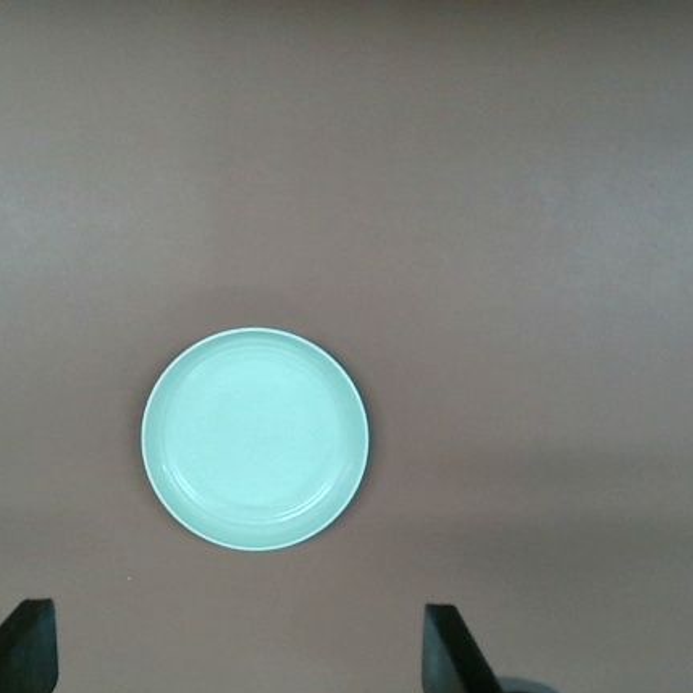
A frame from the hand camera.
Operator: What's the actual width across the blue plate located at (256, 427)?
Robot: about 19.8 cm
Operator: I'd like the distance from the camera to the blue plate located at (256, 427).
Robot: about 56.8 cm
